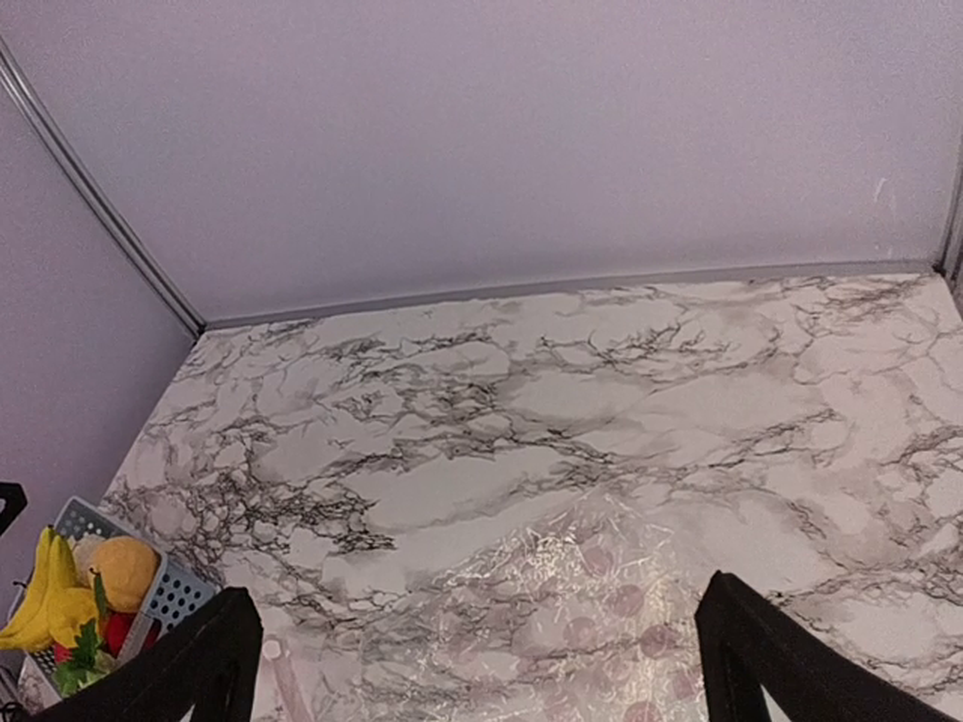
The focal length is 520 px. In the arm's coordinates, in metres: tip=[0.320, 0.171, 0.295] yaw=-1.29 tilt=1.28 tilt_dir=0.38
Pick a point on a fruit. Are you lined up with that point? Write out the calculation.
Fruit: pixel (125, 563)
Going straight down, the gripper lands at: (614, 718)
Error right in the picture ~ -0.397 m
Error up in the picture ~ 0.108 m
Picture right, in the arm's axes = (cos(yaw), sin(yaw)) = (cos(-1.29), sin(-1.29)) = (0.277, -0.961)
Picture up, in the arm's axes = (-sin(yaw), cos(yaw)) = (0.961, 0.277)
Move = error right * picture right + error up * picture up = -0.397 * (0.277, -0.961) + 0.108 * (0.961, 0.277) = (-0.006, 0.411) m
Target = tip + move = (0.320, 0.171) + (-0.006, 0.411) = (0.314, 0.582) m
Length of the move = sqrt((-0.006)**2 + 0.411**2) = 0.411 m
Lined up (within 0.02 m)? 0.411 >= 0.02, so no
